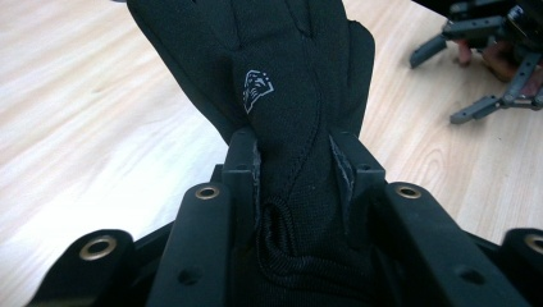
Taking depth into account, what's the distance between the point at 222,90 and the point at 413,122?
24.0 cm
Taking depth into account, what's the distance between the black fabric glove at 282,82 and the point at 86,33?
29.9 cm
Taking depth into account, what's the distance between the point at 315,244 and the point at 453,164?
24.6 cm
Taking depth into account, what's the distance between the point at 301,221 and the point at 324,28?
9.1 cm
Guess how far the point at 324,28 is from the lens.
13.0 cm
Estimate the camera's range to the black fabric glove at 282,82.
11.1 cm
